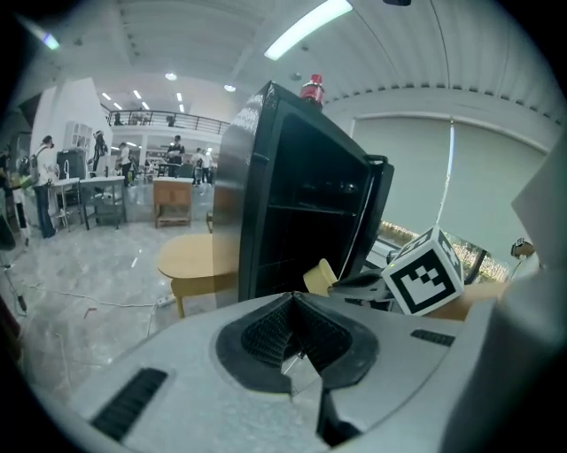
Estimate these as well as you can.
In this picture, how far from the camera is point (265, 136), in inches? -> Close to 6.0 in.
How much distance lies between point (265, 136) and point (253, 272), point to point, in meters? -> Straight line: 0.208 m.
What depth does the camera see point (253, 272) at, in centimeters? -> 21.8 cm.
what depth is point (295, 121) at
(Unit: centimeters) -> Approximately 18.1 cm.
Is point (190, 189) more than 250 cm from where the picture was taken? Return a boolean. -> False
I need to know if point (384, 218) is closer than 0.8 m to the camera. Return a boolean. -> False
